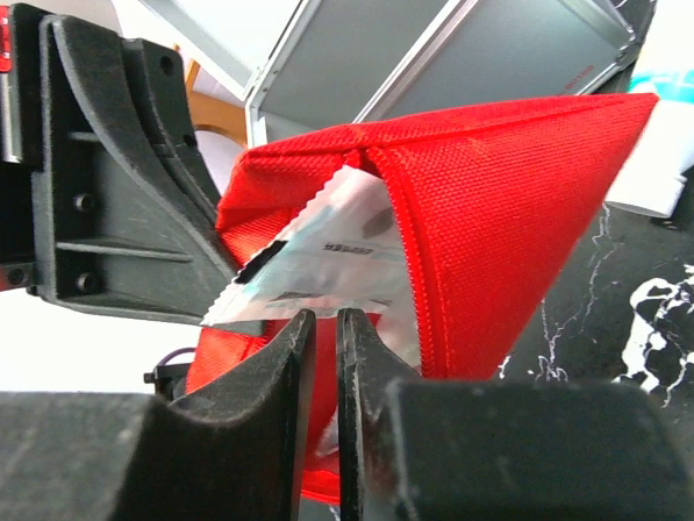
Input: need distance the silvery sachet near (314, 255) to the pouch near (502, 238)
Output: 2.0in
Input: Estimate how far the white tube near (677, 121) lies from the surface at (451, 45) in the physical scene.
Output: 4.2in
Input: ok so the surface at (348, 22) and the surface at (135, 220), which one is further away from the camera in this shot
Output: the surface at (348, 22)
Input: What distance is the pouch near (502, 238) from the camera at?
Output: 4.5in
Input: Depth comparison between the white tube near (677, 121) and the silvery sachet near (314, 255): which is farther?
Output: the white tube
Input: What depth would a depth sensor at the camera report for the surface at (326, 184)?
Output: 4.5in
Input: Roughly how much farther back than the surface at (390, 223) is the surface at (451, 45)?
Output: 3.8in
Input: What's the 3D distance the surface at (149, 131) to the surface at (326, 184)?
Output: 3.8in
